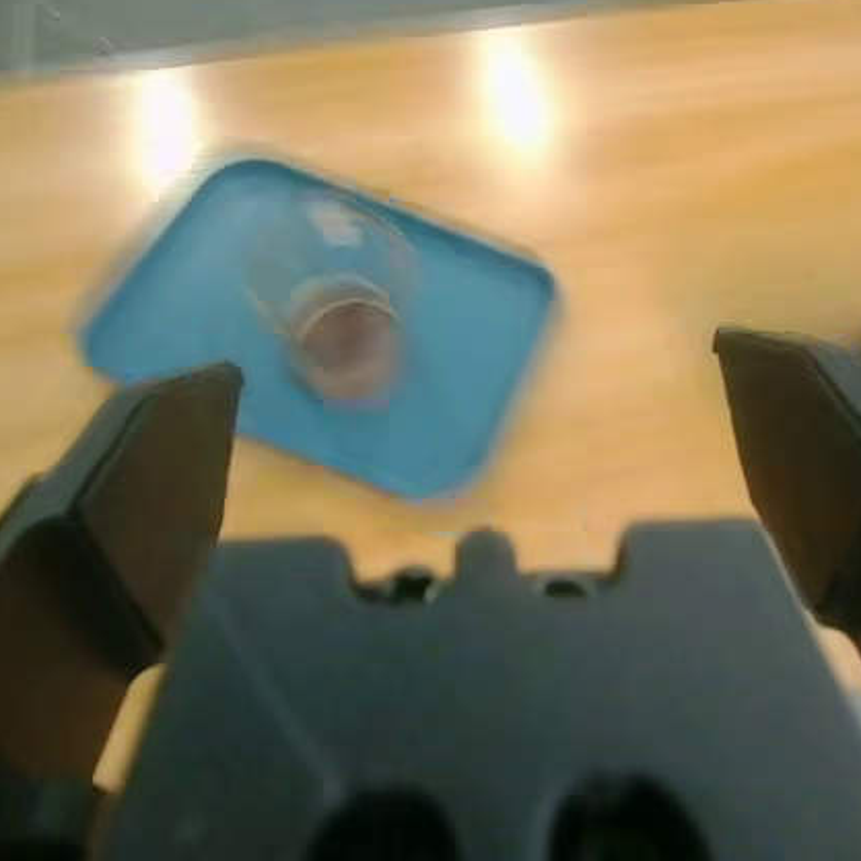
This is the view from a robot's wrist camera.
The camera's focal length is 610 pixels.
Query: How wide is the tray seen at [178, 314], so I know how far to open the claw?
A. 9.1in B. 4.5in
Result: A
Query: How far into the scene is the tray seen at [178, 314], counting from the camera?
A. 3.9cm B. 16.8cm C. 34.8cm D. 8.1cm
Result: C
